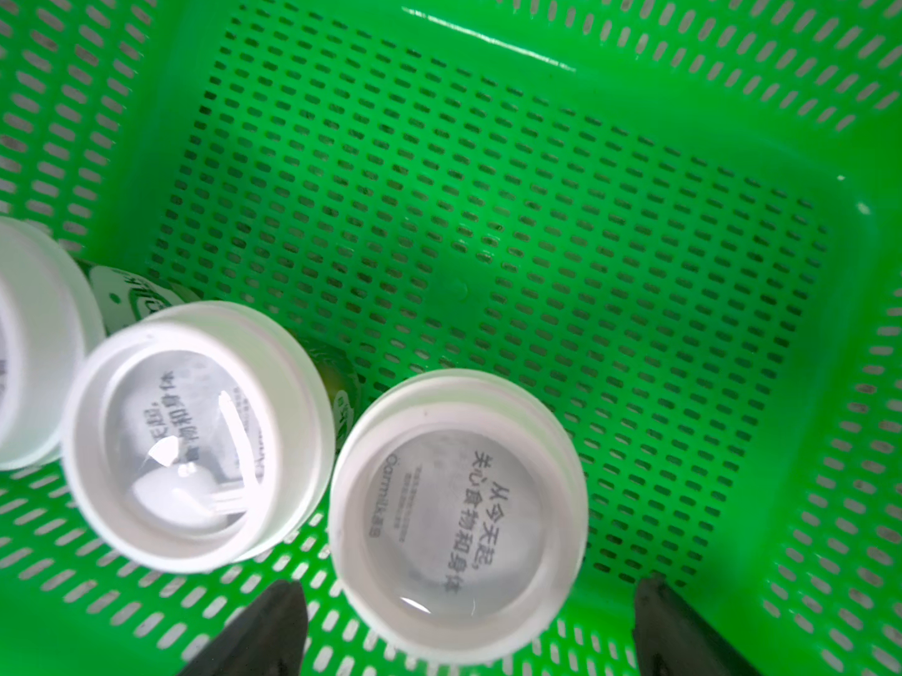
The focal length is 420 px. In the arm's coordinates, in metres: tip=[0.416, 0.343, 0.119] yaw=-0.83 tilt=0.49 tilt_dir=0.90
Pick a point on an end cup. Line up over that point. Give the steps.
End cup: at (457, 514)
Spot straight below the gripper: (477, 564)
Gap right in the picture ~ -0.005 m
Gap up in the picture ~ 0.012 m
Picture right, in the arm's axes = (cos(yaw), sin(yaw)) = (cos(-0.83), sin(-0.83)) = (0.675, -0.738)
Picture up, in the arm's axes = (-sin(yaw), cos(yaw)) = (0.738, 0.675)
Move = gap right * picture right + gap up * picture up = -0.005 * (0.675, -0.738) + 0.012 * (0.738, 0.675) = (0.005, 0.012) m
Target = tip + move = (0.416, 0.343) + (0.005, 0.012) = (0.421, 0.355) m
Length of the move = sqrt(0.005**2 + 0.012**2) = 0.013 m
Already lined up (within 0.02 m)? 0.013 < 0.02, so yes
